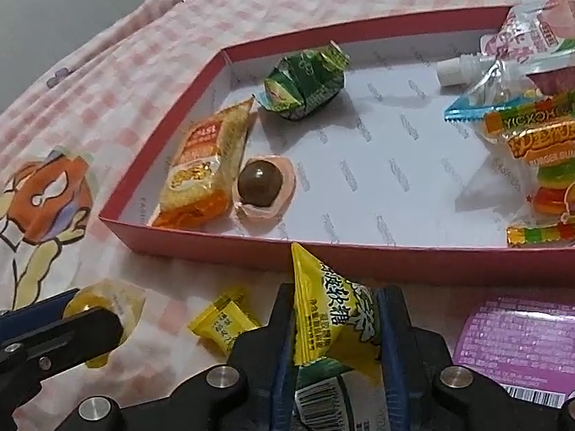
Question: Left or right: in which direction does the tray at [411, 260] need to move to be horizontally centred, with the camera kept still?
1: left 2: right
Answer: 1

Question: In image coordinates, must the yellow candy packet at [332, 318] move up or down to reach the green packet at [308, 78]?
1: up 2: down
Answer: 1

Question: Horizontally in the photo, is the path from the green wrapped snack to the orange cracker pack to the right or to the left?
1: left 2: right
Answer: 1

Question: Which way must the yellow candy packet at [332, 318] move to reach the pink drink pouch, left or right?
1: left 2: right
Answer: 2

